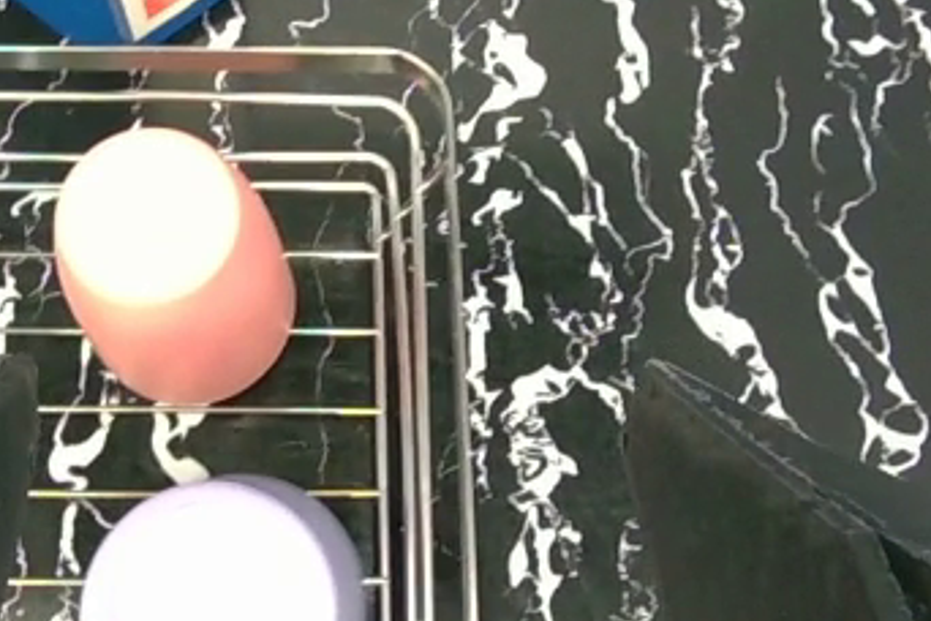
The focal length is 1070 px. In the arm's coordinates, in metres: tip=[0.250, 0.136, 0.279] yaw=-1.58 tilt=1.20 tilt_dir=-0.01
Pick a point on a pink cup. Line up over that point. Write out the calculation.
Pink cup: at (178, 290)
Going straight down, the gripper lands at: (332, 496)
Error right in the picture ≈ -0.042 m
Error up in the picture ≈ 0.055 m
Picture right, in the arm's axes = (cos(yaw), sin(yaw)) = (cos(-1.58), sin(-1.58)) = (-0.009, -1.000)
Picture up, in the arm's axes = (-sin(yaw), cos(yaw)) = (1.000, -0.009)
Move = error right * picture right + error up * picture up = -0.042 * (-0.009, -1.000) + 0.055 * (1.000, -0.009) = (0.055, 0.042) m
Target = tip + move = (0.250, 0.136) + (0.055, 0.042) = (0.305, 0.178) m
Length of the move = sqrt(0.055^2 + 0.042^2) = 0.069 m
Lined up to begin with (within 0.02 m)? 0.069 >= 0.02, so no
